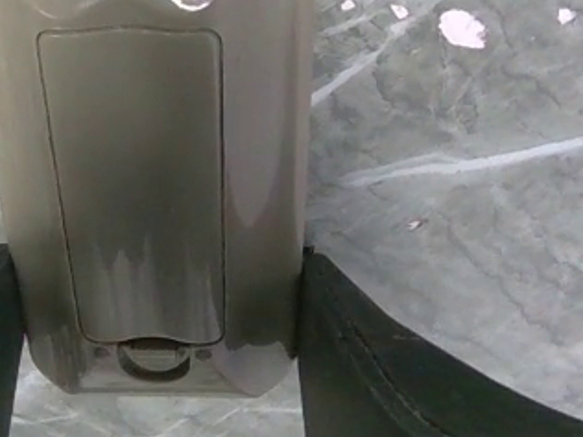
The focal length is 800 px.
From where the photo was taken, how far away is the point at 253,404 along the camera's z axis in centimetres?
17.7

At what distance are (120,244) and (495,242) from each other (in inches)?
2.79

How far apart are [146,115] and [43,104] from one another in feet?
0.047

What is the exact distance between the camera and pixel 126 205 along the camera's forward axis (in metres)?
0.115

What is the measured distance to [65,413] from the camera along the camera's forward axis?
17.6cm

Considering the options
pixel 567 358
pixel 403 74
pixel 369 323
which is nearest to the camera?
pixel 369 323

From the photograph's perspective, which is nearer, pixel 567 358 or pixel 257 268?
pixel 257 268

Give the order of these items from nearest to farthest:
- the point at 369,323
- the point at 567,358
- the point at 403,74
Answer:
1. the point at 369,323
2. the point at 403,74
3. the point at 567,358

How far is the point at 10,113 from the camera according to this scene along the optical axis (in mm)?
107

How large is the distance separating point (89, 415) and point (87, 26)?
4.15 inches

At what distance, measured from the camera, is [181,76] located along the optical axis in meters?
0.104

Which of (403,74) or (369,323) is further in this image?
(403,74)

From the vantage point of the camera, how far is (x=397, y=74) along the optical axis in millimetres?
131

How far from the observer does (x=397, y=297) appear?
0.160 m

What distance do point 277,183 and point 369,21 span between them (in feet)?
0.098

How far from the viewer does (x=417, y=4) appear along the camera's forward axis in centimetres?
12.4

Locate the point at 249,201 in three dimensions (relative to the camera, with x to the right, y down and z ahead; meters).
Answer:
(-0.006, -0.003, 0.118)

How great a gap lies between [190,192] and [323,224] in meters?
0.040

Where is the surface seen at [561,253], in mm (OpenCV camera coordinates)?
(49, 6, 155)

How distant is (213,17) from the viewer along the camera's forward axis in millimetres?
100

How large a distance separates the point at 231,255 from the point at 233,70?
31 mm

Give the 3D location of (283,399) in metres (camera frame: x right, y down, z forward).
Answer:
(-0.002, 0.039, 0.176)

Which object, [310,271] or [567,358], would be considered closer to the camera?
[310,271]
